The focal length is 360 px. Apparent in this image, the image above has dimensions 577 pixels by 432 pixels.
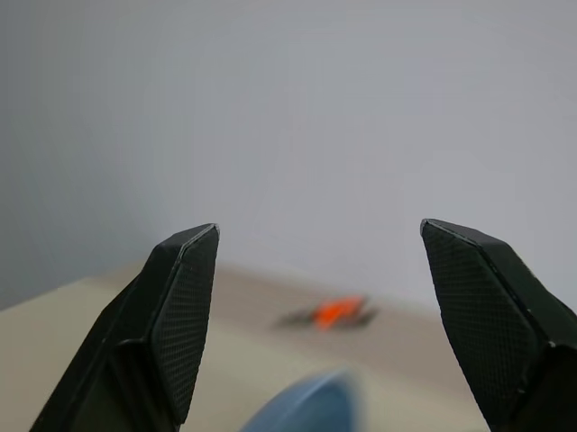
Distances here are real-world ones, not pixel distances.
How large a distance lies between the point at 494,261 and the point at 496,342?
0.015 metres

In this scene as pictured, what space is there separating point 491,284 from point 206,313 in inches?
2.49

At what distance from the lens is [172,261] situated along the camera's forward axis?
0.071 meters

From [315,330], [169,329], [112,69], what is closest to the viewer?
[169,329]

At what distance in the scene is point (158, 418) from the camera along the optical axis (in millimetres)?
65

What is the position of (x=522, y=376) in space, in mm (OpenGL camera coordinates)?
(41, -28, -61)

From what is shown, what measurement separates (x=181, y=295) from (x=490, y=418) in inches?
2.57

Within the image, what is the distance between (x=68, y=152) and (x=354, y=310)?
0.772 m

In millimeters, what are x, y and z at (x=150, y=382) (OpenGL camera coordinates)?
(-23, -29, -61)

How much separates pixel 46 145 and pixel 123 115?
0.260 m

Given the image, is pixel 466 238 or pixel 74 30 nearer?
pixel 466 238

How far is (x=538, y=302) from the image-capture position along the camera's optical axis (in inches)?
2.40

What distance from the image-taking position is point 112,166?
837 millimetres

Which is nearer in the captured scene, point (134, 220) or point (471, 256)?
point (471, 256)

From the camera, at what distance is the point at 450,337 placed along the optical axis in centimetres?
8.5

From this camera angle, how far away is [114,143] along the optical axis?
82.1 cm

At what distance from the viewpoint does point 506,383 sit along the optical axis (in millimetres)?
65

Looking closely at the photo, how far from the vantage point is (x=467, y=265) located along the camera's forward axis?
0.075m

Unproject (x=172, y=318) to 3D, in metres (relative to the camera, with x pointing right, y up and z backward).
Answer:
(-0.021, -0.019, -0.065)

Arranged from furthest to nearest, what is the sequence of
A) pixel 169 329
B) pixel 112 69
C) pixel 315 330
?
pixel 112 69, pixel 315 330, pixel 169 329

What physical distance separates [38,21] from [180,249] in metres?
1.042

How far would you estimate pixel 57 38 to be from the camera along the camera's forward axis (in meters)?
0.817

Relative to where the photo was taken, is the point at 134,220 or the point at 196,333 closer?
the point at 196,333
